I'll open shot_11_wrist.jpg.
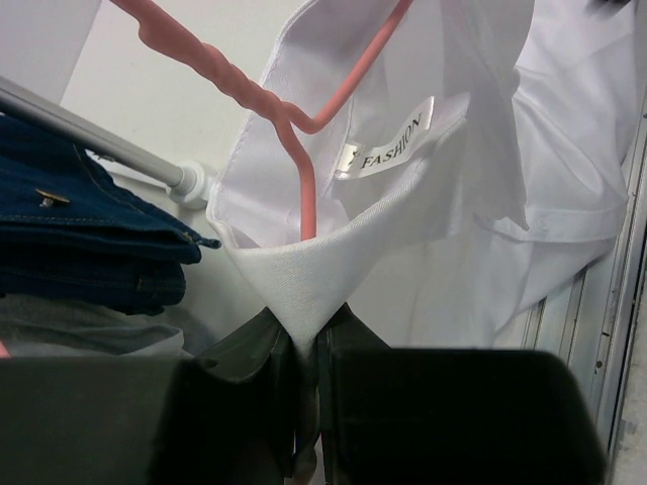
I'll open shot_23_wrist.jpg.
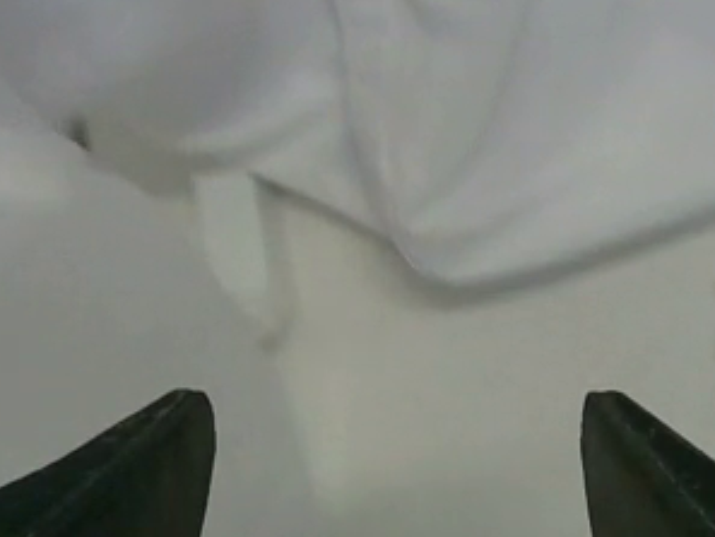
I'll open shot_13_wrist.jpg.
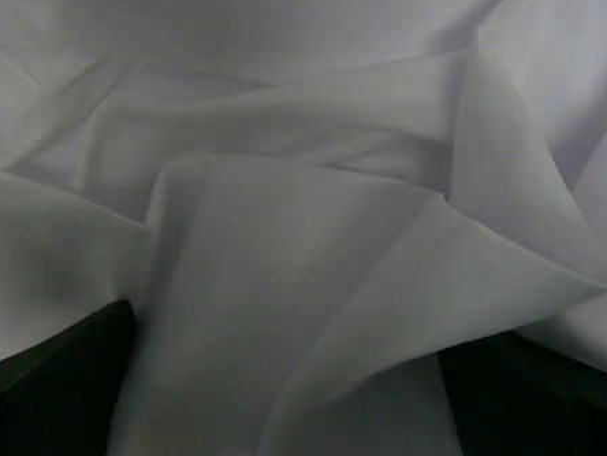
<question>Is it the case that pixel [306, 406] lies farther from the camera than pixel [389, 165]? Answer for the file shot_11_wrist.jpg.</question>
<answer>No.</answer>
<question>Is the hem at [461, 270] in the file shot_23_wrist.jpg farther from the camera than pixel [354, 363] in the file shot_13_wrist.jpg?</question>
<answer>Yes.</answer>
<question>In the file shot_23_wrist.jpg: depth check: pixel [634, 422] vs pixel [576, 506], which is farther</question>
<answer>Pixel [576, 506].</answer>
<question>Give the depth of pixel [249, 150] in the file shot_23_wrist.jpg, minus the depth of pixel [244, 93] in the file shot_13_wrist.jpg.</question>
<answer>29.7 cm.</answer>
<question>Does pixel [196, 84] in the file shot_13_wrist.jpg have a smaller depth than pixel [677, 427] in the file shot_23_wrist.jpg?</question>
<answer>Yes.</answer>
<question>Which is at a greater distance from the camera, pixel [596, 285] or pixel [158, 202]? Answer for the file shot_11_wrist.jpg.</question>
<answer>Pixel [158, 202].</answer>
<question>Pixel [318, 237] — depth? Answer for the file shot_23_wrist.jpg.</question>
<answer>41.3 cm.</answer>
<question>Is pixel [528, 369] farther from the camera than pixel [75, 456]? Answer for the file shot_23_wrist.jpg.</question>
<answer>Yes.</answer>
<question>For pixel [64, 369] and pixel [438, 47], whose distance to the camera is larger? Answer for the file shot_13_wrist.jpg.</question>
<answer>Pixel [438, 47].</answer>
